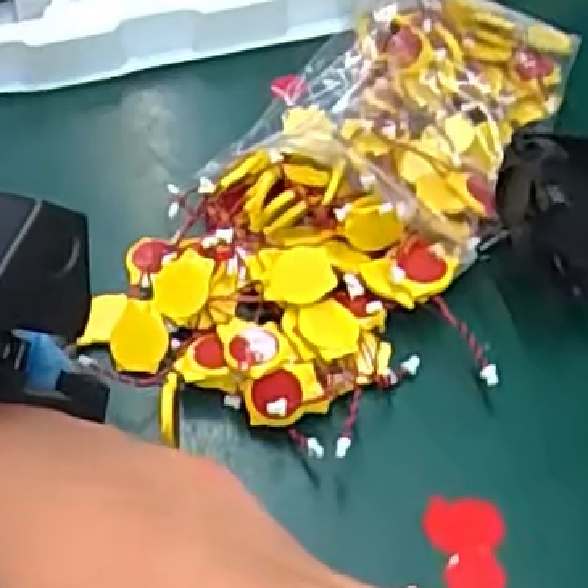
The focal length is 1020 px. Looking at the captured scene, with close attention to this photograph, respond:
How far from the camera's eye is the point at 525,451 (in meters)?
0.323

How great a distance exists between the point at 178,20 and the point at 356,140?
4.55 inches

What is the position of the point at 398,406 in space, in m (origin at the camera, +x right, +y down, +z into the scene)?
(0.032, 0.035, 0.334)

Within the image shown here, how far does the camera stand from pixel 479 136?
0.398 m

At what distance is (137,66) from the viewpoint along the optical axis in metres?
0.445

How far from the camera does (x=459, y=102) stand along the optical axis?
15.98 inches

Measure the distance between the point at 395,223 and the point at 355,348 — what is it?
2.11 inches

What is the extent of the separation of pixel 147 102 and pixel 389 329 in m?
0.163

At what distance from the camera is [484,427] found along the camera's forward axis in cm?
32.8

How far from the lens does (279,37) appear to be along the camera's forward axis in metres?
0.452

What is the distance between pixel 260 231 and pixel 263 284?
2.8cm

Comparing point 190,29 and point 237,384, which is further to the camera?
point 190,29

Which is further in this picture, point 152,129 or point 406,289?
point 152,129

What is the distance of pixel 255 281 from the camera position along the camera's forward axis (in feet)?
1.124

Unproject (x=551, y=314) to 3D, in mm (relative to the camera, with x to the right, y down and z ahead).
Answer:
(84, 6, 351)

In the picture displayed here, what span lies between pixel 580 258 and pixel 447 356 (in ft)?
0.199

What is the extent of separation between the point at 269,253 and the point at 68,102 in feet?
0.467

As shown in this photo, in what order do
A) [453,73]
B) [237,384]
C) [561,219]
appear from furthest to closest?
1. [453,73]
2. [561,219]
3. [237,384]

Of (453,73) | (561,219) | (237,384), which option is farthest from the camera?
(453,73)

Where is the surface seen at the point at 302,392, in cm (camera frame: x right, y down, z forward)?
(0.2, 3.0, 31.7)

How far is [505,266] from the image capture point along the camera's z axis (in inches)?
14.08

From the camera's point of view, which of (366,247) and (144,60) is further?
(144,60)

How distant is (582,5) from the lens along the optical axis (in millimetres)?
491
